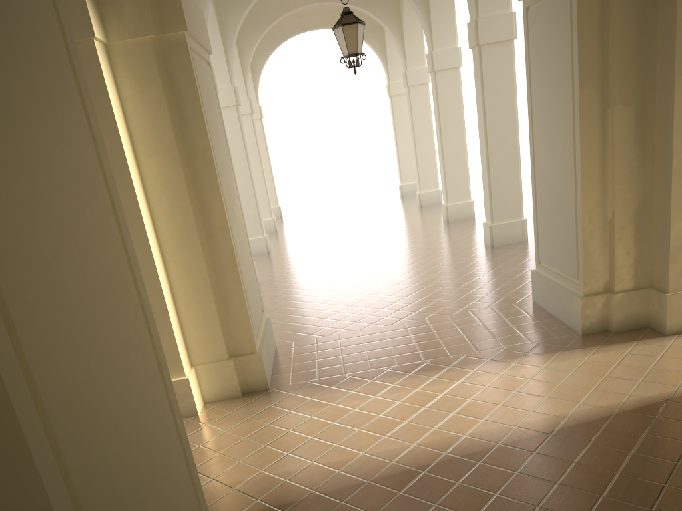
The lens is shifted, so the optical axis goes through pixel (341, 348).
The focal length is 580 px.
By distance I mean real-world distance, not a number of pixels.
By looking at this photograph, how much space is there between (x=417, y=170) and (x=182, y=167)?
13.8 metres

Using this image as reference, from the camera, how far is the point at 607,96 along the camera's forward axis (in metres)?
5.67

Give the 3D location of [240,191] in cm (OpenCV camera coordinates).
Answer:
(-249, -390, 1447)

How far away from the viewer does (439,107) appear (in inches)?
554

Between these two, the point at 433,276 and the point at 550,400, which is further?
the point at 433,276

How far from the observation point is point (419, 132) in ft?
58.6

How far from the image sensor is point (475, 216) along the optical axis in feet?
49.5

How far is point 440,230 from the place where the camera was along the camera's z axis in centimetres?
1399

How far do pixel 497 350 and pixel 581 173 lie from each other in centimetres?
200

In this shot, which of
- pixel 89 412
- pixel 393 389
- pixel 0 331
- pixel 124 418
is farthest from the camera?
pixel 393 389

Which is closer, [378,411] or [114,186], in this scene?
[114,186]

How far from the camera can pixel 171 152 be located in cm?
554

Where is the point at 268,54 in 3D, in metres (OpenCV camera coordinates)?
(-2.53, -10.30, 20.39)

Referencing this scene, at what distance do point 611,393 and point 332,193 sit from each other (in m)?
24.6

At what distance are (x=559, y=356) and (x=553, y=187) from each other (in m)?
2.02

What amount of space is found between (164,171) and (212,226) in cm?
68

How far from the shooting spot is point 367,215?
18778 millimetres

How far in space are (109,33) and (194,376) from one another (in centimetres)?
328

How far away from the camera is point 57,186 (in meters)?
2.13

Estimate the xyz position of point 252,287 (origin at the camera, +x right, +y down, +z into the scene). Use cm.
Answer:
(-104, -71, 683)

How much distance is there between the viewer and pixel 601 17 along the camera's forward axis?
17.9 ft

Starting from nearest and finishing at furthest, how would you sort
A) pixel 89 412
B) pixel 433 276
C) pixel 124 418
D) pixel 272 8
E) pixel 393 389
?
pixel 89 412, pixel 124 418, pixel 393 389, pixel 433 276, pixel 272 8

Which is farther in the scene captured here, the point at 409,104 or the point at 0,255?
the point at 409,104
